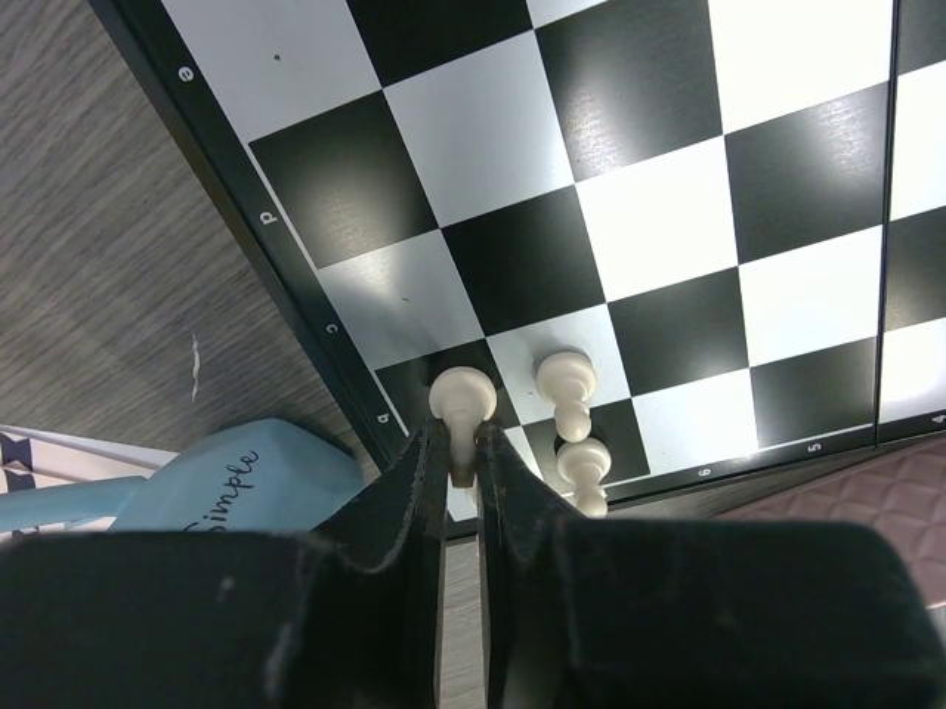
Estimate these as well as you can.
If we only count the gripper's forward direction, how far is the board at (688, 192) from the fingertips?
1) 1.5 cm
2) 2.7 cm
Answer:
2
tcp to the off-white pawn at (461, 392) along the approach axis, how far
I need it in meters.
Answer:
0.007 m
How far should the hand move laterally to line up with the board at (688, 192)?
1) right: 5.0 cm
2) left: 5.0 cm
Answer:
1
